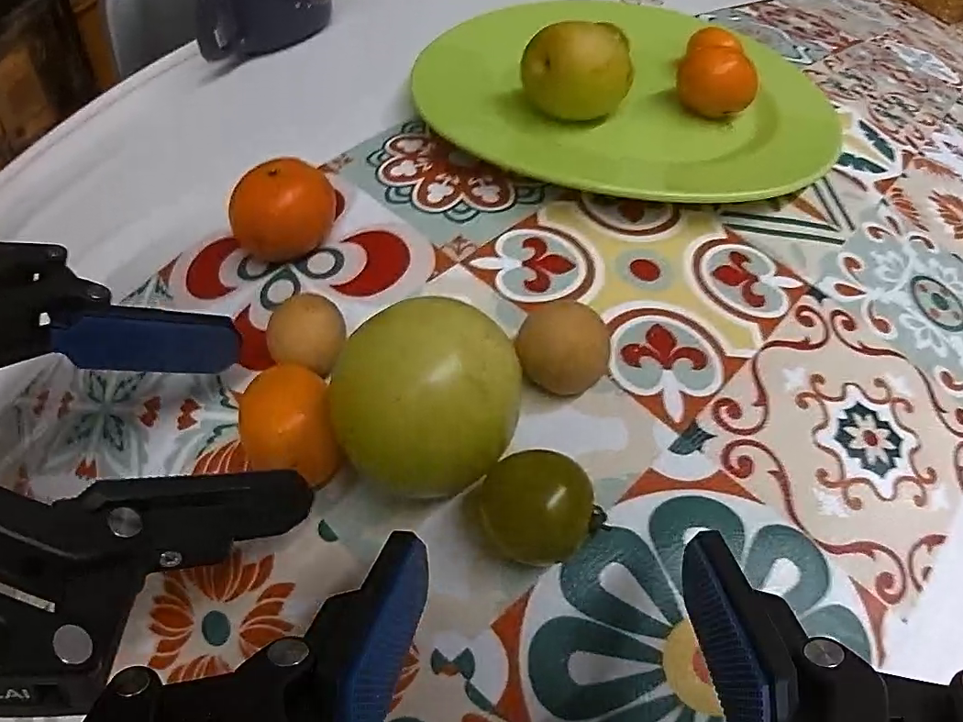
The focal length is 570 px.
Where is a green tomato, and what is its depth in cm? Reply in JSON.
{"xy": [536, 506], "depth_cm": 12.7}
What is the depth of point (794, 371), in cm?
18.0
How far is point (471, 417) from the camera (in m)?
0.122
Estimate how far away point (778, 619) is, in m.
0.087
